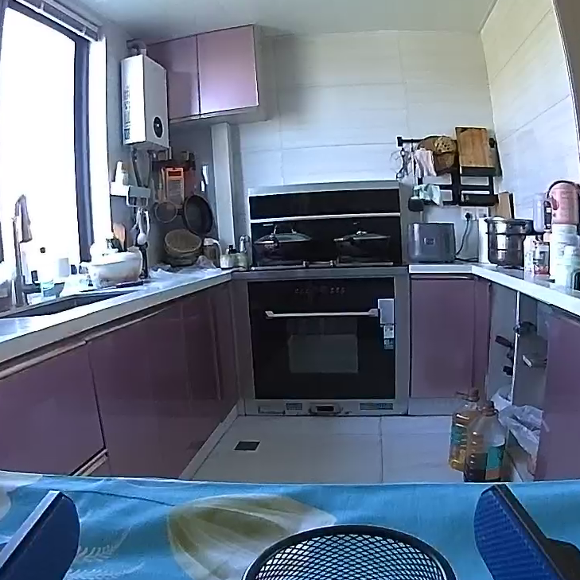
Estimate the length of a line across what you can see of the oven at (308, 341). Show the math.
True span ≈ 83.5 cm
Edge pixels: (246, 342), (408, 341)
Span in the image = √((408 − 246)² + (342 − 341)²) = 162 px
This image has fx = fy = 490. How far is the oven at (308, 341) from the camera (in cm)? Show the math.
Depth = focal length × true span ÷ span in the image = 490 × 83.5 ÷ 162 = 252.6 cm
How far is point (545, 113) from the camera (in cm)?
171.0
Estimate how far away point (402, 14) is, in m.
2.25
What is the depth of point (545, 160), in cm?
182.5
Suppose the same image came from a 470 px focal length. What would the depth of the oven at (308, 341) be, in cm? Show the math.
Depth = focal length × true span ÷ span in the image = 470 × 83.5 ÷ 162 = 242.3 cm
